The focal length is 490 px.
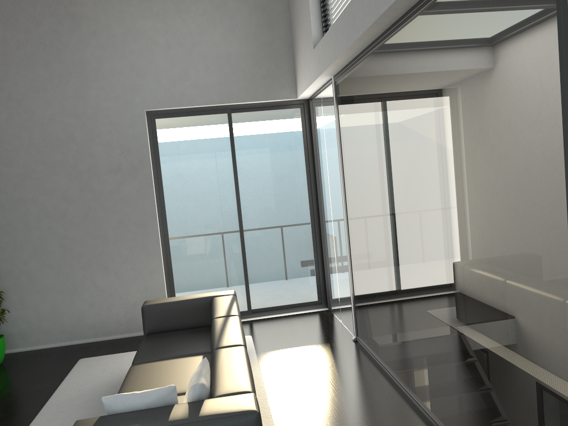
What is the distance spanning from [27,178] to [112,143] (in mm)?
1050

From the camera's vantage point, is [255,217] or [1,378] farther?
[255,217]

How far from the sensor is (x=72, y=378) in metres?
4.79

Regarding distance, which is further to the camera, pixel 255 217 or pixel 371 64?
pixel 255 217

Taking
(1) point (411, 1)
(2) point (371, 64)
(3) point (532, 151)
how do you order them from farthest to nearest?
(2) point (371, 64)
(1) point (411, 1)
(3) point (532, 151)

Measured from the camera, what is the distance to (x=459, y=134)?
2566mm

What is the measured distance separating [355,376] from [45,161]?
4.22 metres

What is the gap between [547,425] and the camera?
6.85 ft

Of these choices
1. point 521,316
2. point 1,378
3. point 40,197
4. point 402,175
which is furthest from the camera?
point 40,197

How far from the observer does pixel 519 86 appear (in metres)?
2.03

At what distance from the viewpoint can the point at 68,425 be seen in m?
3.81

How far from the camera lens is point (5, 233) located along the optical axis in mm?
5723

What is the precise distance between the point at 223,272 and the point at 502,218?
440cm

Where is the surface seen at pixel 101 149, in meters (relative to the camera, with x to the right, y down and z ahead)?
(-2.16, -0.75, 5.82)

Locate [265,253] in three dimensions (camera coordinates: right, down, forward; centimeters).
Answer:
(-23, 52, 630)

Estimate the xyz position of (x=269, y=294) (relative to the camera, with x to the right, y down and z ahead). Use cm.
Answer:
(-18, 106, 634)

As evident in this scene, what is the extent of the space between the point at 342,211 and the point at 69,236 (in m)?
3.24

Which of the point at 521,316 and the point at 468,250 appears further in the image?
the point at 468,250

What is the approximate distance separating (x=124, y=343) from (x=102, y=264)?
97 cm

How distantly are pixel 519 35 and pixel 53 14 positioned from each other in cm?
536

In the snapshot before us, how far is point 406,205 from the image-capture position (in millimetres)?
3379

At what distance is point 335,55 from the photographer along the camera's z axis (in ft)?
13.7

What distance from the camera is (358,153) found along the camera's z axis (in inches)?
171
